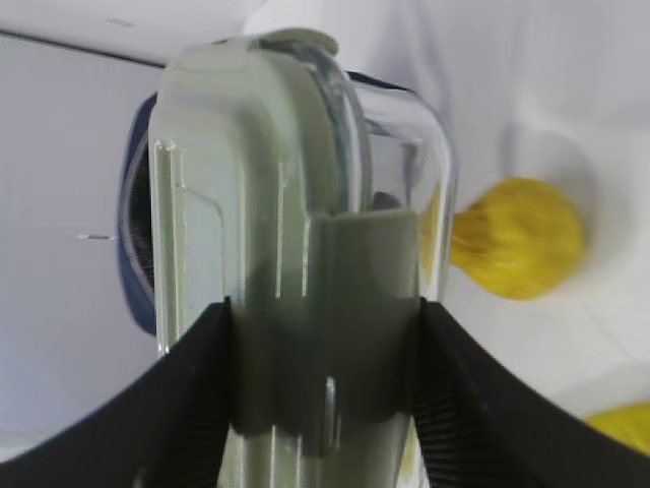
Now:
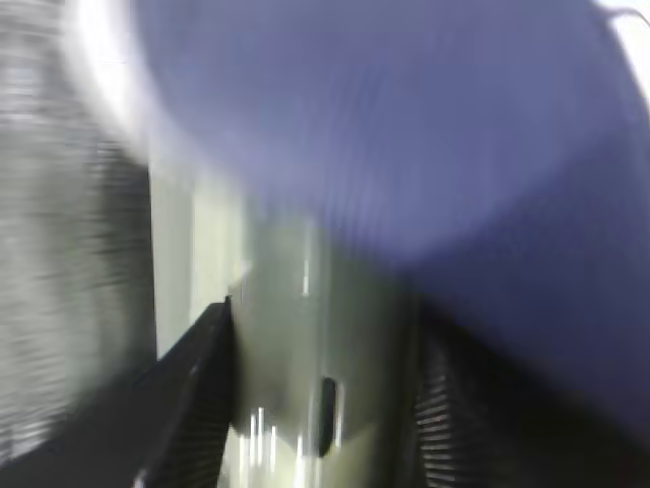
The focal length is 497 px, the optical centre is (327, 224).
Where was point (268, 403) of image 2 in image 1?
moved
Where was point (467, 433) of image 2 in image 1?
on the gripper
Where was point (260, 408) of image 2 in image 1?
moved
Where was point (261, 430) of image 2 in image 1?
moved
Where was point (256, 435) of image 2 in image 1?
moved
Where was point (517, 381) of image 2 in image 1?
on the gripper
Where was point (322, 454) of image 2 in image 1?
moved
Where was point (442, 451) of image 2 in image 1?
on the gripper
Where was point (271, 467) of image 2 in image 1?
moved
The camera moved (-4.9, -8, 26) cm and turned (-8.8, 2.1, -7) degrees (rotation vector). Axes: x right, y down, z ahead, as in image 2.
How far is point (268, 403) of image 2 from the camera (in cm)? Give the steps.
In image 1: it moved, so can't triangulate
Depth ≈ 9.7 cm
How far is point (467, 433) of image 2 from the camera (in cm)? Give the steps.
In image 1: it moves with the camera, so can't triangulate
Depth ≈ 7.4 cm
